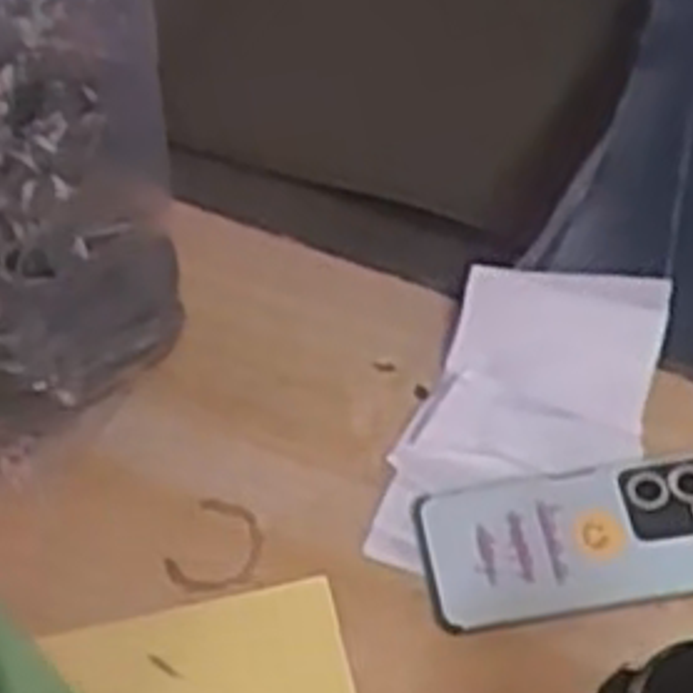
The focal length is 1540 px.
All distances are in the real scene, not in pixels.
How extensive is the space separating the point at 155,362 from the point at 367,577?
0.640 ft

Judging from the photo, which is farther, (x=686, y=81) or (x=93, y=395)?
(x=686, y=81)

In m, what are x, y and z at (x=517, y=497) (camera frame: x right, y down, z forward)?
(0.094, 0.083, 0.850)

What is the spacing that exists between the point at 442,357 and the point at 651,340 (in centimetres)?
12.1

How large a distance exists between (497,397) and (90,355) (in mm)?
235

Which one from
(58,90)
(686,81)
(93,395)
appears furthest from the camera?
(686,81)

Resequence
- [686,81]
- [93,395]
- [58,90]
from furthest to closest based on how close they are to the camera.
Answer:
[686,81]
[93,395]
[58,90]

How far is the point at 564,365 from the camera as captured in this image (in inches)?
35.55

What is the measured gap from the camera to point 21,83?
0.791m

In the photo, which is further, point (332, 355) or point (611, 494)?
point (332, 355)

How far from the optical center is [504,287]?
934 mm

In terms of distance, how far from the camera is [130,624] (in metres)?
0.835

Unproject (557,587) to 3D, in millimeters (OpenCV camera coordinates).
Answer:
(112, 128, 818)

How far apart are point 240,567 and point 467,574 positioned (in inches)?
4.97

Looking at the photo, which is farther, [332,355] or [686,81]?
[686,81]

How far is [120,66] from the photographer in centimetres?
77.5

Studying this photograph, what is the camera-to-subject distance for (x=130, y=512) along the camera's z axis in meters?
0.867

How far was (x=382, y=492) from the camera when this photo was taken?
86.3 centimetres

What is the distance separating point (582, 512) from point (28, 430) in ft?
1.019

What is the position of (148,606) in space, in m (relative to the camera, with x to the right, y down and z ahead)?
(-0.110, 0.144, 0.846)

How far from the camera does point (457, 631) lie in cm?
81.3

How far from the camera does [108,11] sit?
0.779 m

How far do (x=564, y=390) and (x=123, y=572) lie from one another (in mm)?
273
